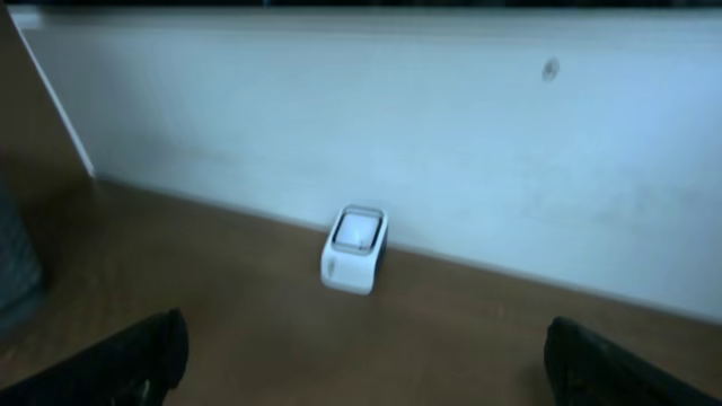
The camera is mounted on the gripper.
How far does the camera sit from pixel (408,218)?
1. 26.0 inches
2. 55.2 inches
1
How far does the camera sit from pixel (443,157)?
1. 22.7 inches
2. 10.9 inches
1
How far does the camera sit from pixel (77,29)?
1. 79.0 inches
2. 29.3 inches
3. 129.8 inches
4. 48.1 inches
2
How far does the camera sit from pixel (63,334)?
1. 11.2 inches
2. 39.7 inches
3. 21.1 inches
3
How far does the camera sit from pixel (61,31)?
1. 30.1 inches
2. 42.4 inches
1
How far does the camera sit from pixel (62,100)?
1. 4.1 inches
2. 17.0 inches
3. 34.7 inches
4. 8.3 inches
3
